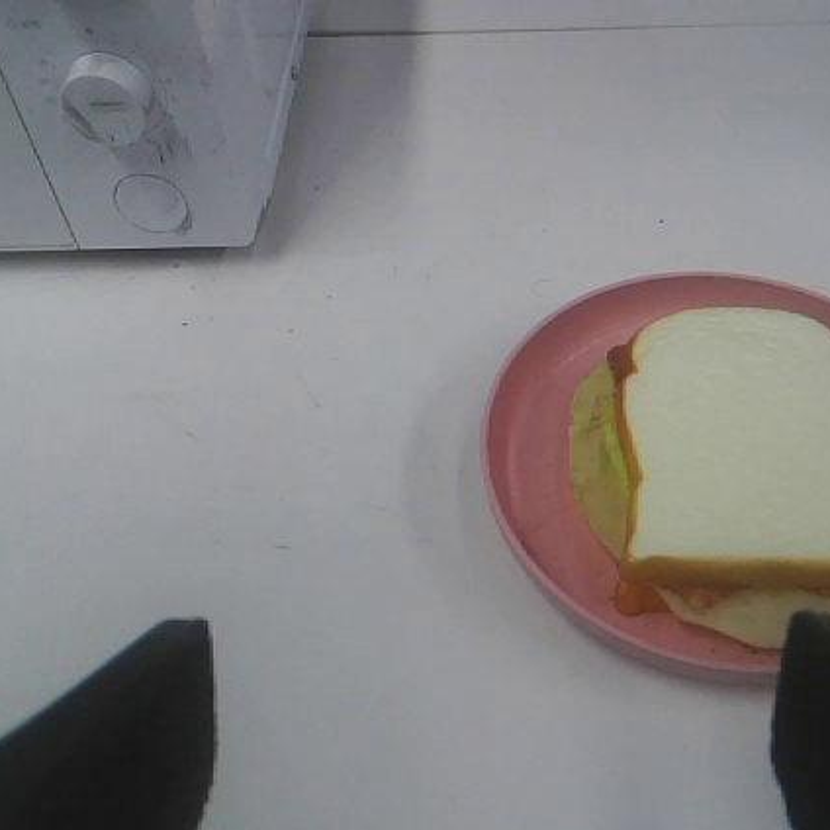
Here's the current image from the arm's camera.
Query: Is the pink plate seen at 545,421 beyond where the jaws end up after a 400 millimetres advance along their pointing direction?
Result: no
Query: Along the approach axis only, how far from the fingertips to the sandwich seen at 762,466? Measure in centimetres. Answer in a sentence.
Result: In the pointing direction, the distance still to close between the jaws and the sandwich seen at 762,466 is 23.5 centimetres.
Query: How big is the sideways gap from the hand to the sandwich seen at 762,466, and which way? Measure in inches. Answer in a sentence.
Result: The TCP must translate sideways to align with the sandwich seen at 762,466, by 4.1 inches to the right.
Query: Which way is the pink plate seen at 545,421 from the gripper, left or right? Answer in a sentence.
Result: The side of the gripper that the pink plate seen at 545,421 is on is the right.
